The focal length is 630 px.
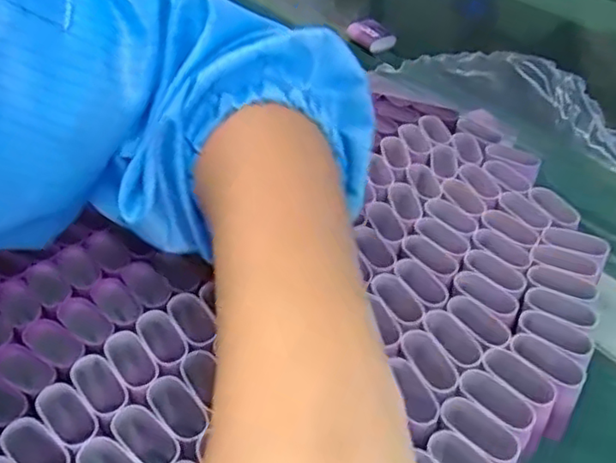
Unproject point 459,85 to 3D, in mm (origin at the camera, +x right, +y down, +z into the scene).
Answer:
(94, -91, 384)

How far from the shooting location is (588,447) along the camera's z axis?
0.938 feet

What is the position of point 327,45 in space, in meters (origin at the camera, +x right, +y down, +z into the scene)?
(0.009, -0.081, 0.272)

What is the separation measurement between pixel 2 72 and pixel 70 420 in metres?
0.147

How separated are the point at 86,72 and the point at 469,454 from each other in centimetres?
20.7

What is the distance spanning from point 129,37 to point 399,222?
0.168 metres

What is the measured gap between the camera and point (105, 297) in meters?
0.318

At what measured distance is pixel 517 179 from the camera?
36.5 centimetres

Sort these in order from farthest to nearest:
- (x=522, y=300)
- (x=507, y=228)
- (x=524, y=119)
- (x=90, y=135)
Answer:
(x=524, y=119) > (x=507, y=228) > (x=522, y=300) > (x=90, y=135)

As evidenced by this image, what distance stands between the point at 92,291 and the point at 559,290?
0.230m

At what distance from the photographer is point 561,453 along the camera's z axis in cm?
28.1

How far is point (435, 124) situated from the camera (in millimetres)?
416

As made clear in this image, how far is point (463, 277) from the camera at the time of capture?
1.029 ft

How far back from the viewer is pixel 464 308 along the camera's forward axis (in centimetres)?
30.0

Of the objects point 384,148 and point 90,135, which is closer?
point 90,135

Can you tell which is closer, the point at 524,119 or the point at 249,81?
the point at 249,81

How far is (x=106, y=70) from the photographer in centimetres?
24.9

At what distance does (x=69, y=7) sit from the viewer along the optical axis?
24.0 centimetres

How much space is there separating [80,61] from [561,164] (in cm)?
28.0

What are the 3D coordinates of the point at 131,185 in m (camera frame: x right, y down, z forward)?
(-0.074, -0.019, 0.270)

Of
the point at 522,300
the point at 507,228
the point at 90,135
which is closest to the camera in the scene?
the point at 90,135

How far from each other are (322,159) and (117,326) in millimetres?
126
